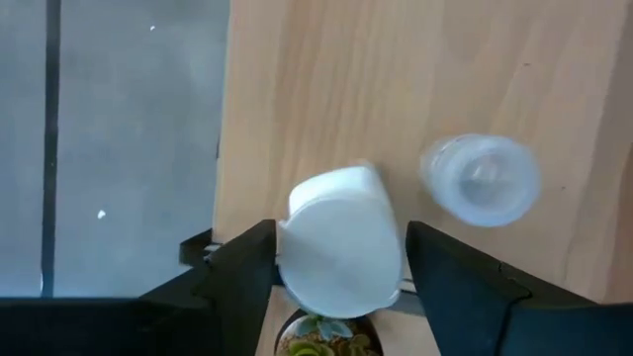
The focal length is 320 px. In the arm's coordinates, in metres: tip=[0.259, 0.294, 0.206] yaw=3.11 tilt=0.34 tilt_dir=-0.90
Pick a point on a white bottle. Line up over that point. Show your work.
White bottle: pixel (340, 251)
Where the gripper would land: (348, 237)
Error right in the image ≈ 0.000 m
Error up in the image ≈ 0.000 m
Image right, in the arm's axes = (cos(yaw), sin(yaw)) = (cos(3.11), sin(3.11)) = (-1.000, 0.032)
Image up, in the arm's axes = (-sin(yaw), cos(yaw)) = (-0.032, -1.000)
Move = error right * image right + error up * image up = 0.000 * (-1.000, 0.032) + 0.000 * (-0.032, -1.000) = (0.000, 0.000) m
New position = tip + move = (0.259, 0.294) + (0.000, 0.000) = (0.259, 0.294) m
Distance to move = sqrt(0.000^2 + 0.000^2) = 0.000 m
Lined up before moving (within 0.02 m)? 0.000 < 0.02, so yes
